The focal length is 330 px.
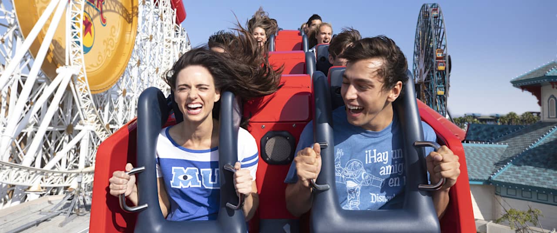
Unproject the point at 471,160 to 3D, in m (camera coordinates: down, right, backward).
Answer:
(1.78, 7.86, -13.30)

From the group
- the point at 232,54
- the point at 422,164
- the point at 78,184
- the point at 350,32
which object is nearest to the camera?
the point at 422,164

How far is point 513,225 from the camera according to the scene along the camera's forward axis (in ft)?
27.4

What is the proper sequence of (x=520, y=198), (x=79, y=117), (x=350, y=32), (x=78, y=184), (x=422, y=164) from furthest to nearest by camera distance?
1. (x=520, y=198)
2. (x=79, y=117)
3. (x=78, y=184)
4. (x=350, y=32)
5. (x=422, y=164)

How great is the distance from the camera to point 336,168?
1.33 meters

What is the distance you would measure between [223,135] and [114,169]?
1.59 ft

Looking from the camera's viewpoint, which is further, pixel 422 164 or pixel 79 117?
pixel 79 117

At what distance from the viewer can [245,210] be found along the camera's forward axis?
136 centimetres

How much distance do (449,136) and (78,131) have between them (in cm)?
932

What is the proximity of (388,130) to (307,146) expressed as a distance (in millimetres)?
337

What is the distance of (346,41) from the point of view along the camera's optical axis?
243cm

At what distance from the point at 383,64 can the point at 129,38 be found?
1071cm

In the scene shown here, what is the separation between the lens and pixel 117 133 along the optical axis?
4.64ft

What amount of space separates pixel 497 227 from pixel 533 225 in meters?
2.32

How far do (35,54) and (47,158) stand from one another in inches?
121

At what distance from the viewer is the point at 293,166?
1.32m

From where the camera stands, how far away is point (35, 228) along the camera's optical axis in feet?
15.1

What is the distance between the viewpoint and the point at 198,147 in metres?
1.42

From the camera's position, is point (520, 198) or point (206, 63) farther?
point (520, 198)

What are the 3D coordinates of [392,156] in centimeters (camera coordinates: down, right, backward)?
(16, 46, -132)

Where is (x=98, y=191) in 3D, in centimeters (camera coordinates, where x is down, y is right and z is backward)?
(29, -71, -128)

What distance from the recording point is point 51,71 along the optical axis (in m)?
7.03

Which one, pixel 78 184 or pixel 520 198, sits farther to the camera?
pixel 520 198
